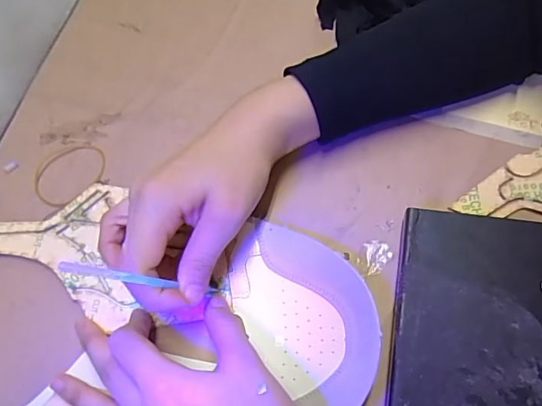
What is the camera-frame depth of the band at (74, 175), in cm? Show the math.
Opposite edges: (35, 194), (102, 150)
Physical size across the view: about 5.7 cm
Size in pixels = sqrt((102 - 35)^2 + (194 - 150)^2) = 80 px
Focal length: about 470 px
Depth = focal length * physical size / size in pixels = 470 * 5.7 / 80 = 33.5 cm
